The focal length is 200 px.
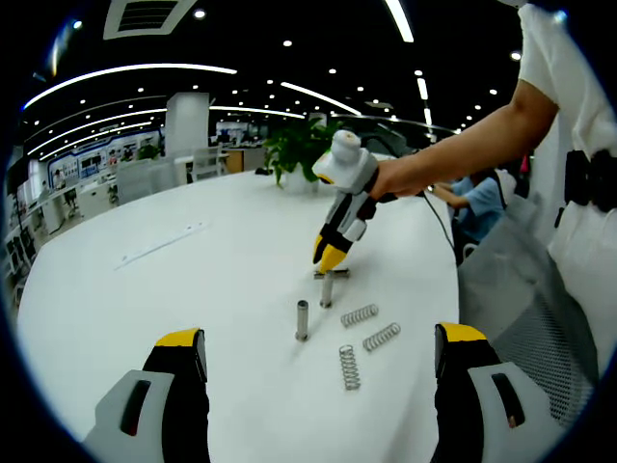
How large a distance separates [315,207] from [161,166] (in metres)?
1.194

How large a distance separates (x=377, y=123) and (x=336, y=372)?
20.556 ft

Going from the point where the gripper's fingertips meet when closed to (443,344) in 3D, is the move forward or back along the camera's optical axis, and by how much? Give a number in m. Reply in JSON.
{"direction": "back", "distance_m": 0.045}

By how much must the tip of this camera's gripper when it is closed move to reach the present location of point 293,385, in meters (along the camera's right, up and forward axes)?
(-0.026, -0.094, 0.050)

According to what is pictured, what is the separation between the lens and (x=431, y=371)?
17.2 centimetres

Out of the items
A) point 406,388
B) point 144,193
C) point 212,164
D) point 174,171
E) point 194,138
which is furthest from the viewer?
point 194,138

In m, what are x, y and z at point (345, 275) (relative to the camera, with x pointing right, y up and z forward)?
(0.050, -0.068, 0.340)

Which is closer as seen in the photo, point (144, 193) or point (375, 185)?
point (375, 185)

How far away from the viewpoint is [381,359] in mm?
197

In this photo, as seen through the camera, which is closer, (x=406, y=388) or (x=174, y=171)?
(x=406, y=388)

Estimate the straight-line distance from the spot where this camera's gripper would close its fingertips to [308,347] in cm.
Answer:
12.1

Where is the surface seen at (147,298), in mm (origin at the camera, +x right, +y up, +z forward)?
(-269, -102, 233)

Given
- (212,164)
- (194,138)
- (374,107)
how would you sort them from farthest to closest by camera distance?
1. (374,107)
2. (194,138)
3. (212,164)

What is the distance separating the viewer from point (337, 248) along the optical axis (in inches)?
11.62

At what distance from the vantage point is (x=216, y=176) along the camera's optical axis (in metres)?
2.791

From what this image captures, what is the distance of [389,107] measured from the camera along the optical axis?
508.3cm

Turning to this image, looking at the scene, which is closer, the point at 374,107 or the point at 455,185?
the point at 455,185

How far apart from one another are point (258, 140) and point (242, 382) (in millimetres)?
6773

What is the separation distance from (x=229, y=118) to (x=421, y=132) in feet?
19.349

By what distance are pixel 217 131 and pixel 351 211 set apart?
6734mm

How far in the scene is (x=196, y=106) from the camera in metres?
4.074

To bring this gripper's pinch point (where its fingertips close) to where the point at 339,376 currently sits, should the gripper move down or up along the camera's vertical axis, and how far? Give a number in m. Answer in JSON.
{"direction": "down", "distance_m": 0.091}

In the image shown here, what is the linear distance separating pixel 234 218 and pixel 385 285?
0.425m

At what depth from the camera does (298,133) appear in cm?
67.9

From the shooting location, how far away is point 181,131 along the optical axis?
4.049 meters

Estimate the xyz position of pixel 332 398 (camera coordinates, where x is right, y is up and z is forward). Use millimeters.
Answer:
(16, -162, 153)

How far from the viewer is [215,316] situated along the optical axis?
9.27 inches
